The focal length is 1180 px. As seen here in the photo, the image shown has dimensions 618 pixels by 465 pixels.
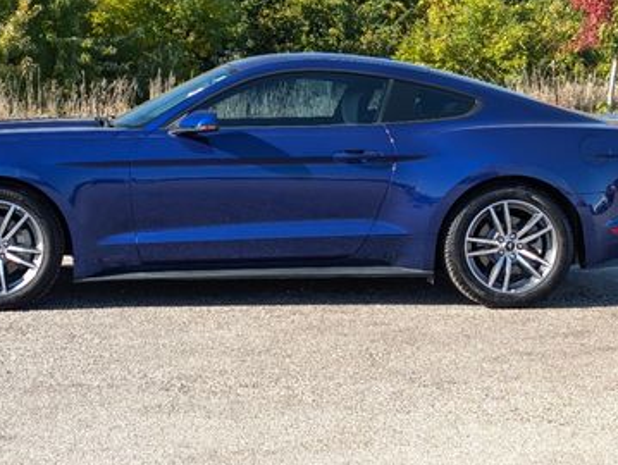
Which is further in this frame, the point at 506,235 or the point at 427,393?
the point at 506,235

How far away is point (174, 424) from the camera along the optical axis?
433 cm

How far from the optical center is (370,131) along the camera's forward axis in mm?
6425

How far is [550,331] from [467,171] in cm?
98

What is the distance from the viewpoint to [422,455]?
4.05m

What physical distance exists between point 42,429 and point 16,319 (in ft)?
6.06

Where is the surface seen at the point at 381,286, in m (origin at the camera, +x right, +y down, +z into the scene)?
(0.42, 0.31, 6.94)

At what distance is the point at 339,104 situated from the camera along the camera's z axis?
21.3ft

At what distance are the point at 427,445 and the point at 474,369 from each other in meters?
1.09

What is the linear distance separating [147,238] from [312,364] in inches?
56.0

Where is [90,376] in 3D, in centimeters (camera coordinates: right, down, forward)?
(-92, 60, 495)

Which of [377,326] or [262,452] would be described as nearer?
[262,452]

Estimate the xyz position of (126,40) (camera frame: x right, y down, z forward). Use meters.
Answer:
(-6.01, -6.32, 38.48)

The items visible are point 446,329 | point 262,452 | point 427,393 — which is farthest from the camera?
point 446,329

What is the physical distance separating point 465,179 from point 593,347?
3.95 feet

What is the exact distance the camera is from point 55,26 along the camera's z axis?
35.3 m

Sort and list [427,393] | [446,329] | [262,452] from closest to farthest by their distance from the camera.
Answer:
[262,452] < [427,393] < [446,329]

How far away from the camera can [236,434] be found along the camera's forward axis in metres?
4.24

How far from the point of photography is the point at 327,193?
20.7 ft

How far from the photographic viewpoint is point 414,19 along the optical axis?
137 feet

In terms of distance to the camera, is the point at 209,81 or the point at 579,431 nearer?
the point at 579,431

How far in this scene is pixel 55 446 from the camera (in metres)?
4.06

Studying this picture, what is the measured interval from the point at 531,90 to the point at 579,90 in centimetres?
186
